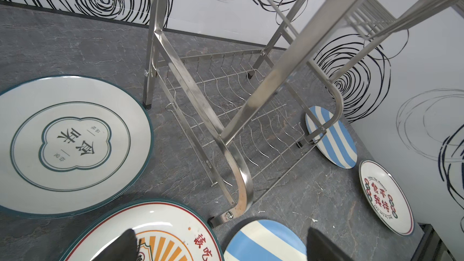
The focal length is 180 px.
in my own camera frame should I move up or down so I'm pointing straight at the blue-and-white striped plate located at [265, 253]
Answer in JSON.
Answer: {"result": "down"}
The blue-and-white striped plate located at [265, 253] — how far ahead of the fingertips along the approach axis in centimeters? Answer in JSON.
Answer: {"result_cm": 12.7}
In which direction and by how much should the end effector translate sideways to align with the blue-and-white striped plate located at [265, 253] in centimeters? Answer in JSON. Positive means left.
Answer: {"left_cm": -7.4}
